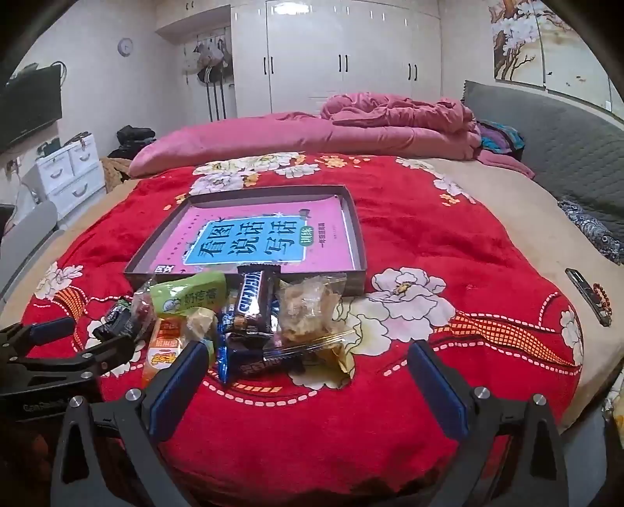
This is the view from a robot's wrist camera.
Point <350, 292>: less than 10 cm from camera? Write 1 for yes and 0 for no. 0
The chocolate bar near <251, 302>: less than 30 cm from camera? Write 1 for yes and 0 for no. 1
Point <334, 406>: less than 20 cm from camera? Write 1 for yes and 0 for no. 1
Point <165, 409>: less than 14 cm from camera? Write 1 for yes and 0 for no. 1
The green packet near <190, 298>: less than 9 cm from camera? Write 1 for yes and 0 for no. 0
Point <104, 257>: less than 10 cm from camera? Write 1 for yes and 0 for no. 0
